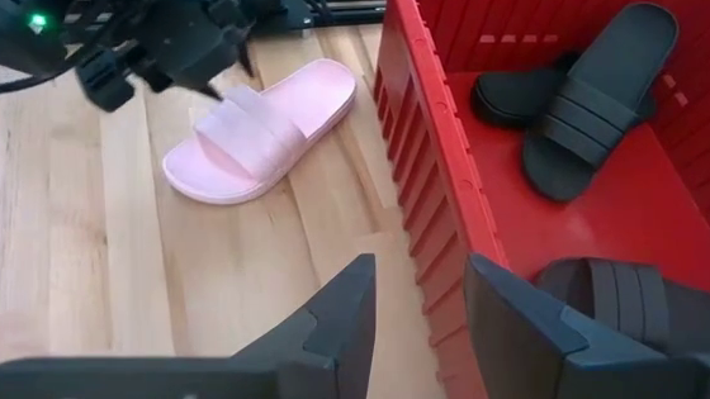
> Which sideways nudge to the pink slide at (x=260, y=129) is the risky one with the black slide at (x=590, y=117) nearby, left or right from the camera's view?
right
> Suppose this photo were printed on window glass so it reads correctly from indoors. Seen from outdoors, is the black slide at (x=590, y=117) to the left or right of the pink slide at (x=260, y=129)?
left
